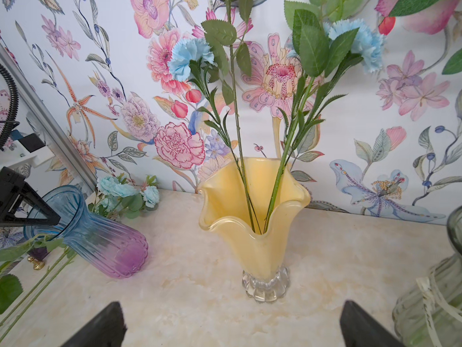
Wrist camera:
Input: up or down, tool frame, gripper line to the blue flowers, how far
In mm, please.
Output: Should be 101mm up.
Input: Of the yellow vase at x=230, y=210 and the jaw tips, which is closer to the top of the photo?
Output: The yellow vase at x=230, y=210 is closer to the top edge than the jaw tips.
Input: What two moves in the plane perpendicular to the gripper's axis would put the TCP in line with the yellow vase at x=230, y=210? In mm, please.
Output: The gripper should go 4mm left and 93mm down.
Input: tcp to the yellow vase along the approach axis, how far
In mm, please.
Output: It's 237mm.
